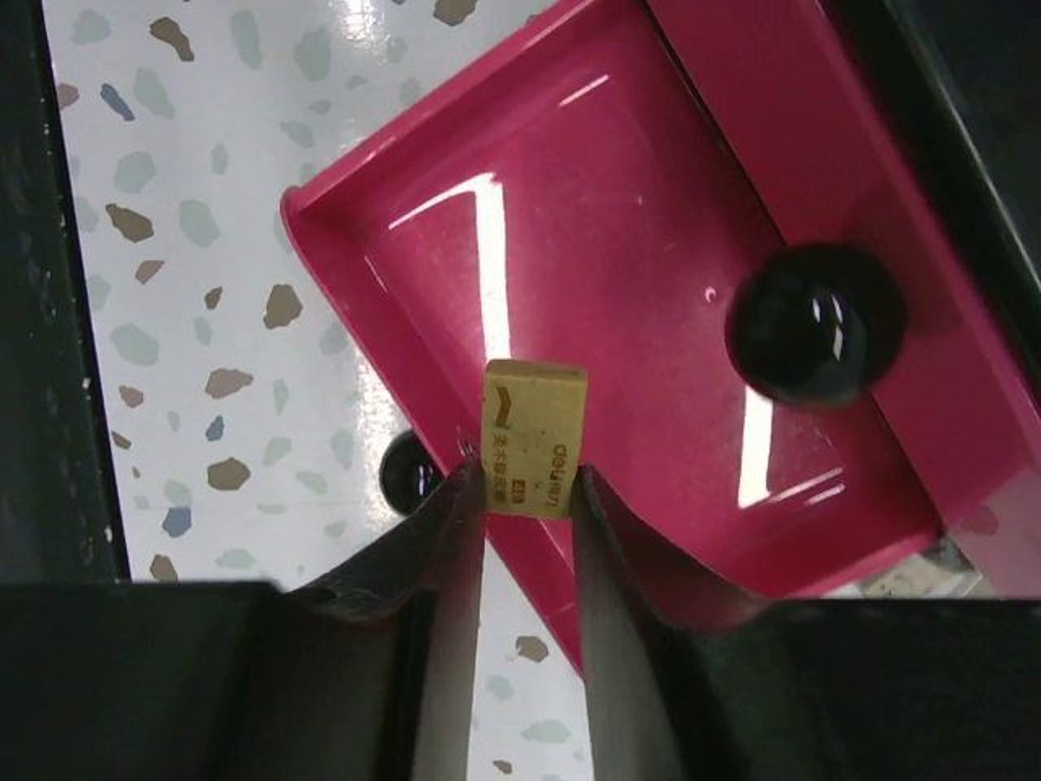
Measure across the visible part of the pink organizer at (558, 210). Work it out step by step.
Actual span ≈ 17.0 cm
Edge pixels: (501, 45), (856, 577)
Span in the image = √((856 − 501)² + (577 − 45)²) = 640 px
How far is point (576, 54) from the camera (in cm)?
17.2
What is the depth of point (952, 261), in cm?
9.0
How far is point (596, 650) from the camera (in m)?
0.10
